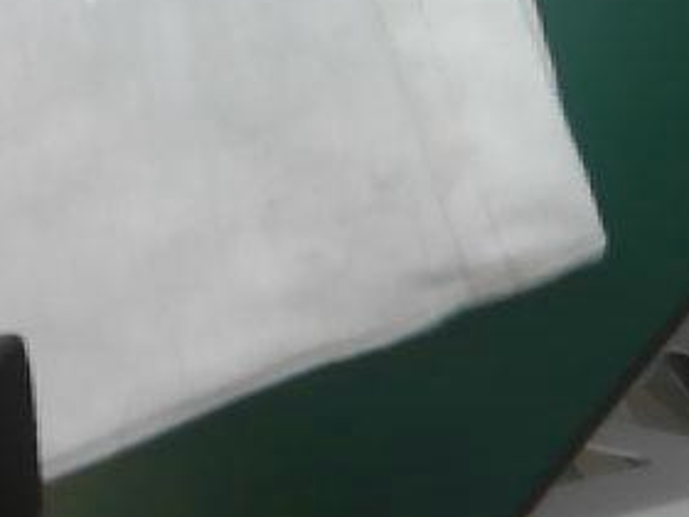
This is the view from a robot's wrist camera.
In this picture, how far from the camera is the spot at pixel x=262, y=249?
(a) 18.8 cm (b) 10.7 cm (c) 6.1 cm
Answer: a
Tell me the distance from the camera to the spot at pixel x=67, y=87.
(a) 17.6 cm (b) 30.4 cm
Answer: a
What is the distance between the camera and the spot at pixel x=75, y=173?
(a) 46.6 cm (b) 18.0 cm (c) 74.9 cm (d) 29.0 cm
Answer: b
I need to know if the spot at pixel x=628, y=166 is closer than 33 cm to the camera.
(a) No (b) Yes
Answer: b
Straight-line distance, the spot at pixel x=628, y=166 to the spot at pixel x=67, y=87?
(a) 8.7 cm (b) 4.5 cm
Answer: a
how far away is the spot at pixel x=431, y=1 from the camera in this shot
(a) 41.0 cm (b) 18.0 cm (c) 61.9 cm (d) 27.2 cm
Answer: b
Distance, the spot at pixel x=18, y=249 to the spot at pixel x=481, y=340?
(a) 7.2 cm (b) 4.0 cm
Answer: a
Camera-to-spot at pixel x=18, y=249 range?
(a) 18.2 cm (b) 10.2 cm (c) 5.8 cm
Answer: a
